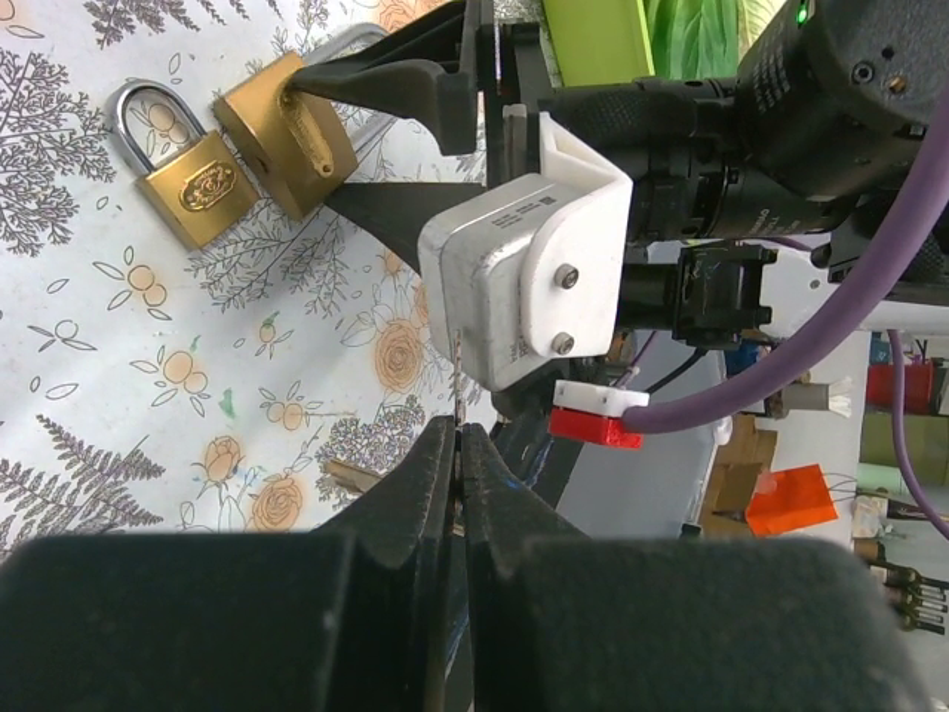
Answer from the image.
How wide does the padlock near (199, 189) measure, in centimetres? The physical width of the padlock near (199, 189) comes out to 3.4 centimetres.
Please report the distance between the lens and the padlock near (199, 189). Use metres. The distance between the lens and the padlock near (199, 189) is 0.217 metres.
